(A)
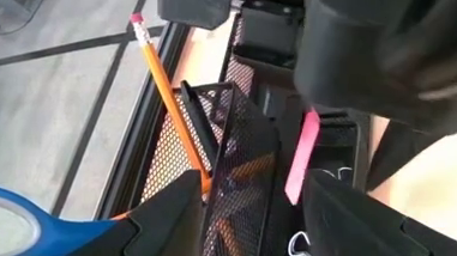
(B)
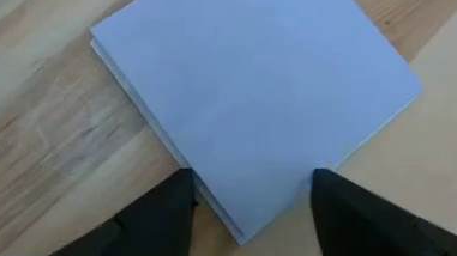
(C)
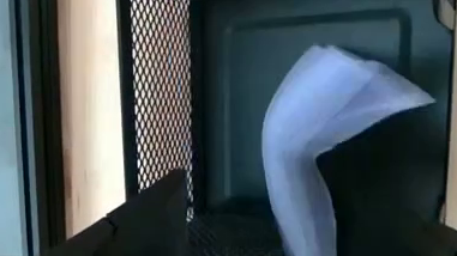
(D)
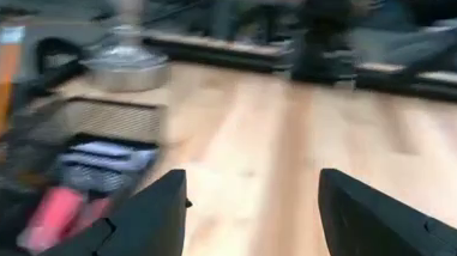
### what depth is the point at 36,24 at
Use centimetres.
380.1

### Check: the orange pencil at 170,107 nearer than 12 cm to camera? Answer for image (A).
No.

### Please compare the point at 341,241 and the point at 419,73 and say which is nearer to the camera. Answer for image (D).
point at 341,241

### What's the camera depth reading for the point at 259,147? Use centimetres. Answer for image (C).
17.1

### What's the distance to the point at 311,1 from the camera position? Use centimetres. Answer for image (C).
14.9

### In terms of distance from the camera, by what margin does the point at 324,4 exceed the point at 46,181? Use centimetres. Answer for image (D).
31.1

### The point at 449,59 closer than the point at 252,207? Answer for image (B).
No.

